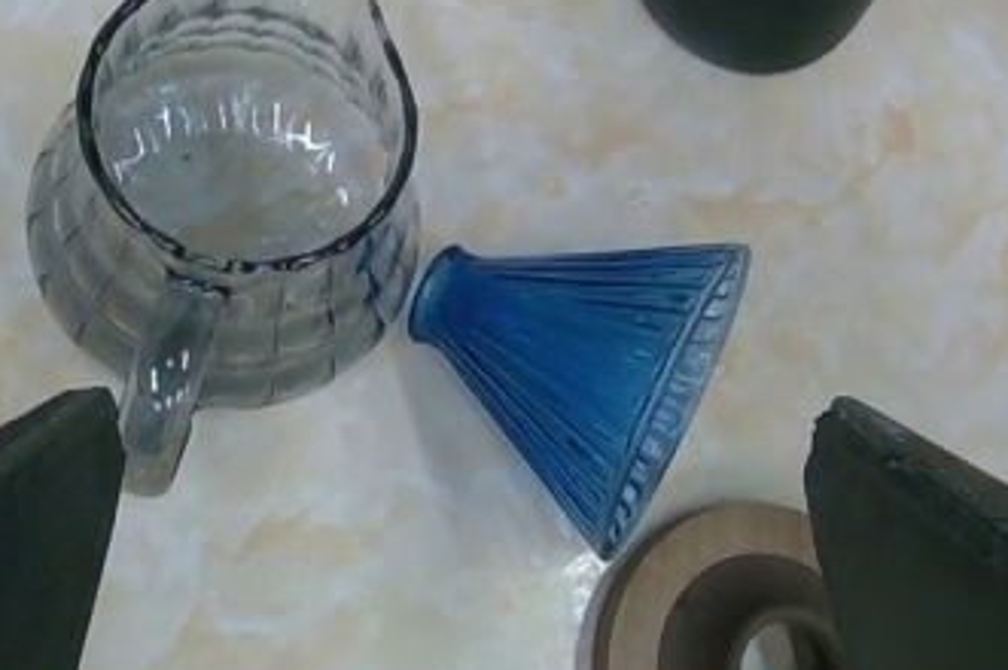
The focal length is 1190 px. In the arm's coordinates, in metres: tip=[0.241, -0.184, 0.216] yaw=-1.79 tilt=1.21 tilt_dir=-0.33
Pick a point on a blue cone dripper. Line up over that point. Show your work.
Blue cone dripper: pixel (601, 360)
Where the gripper would land: (275, 569)
Offset right in the image ~ 0.075 m
Offset up in the image ~ 0.049 m
Image right, in the arm's axes = (cos(yaw), sin(yaw)) = (cos(-1.79), sin(-1.79)) = (-0.217, -0.976)
Image up, in the arm's axes = (-sin(yaw), cos(yaw)) = (0.976, -0.217)
Move = offset right * image right + offset up * image up = 0.075 * (-0.217, -0.976) + 0.049 * (0.976, -0.217) = (0.032, -0.084) m
Goal = tip + move = (0.241, -0.184) + (0.032, -0.084) = (0.273, -0.268) m
Length of the move = sqrt(0.032**2 + (-0.084)**2) = 0.090 m
Lined up to begin with (within 0.02 m)? 0.090 >= 0.02, so no
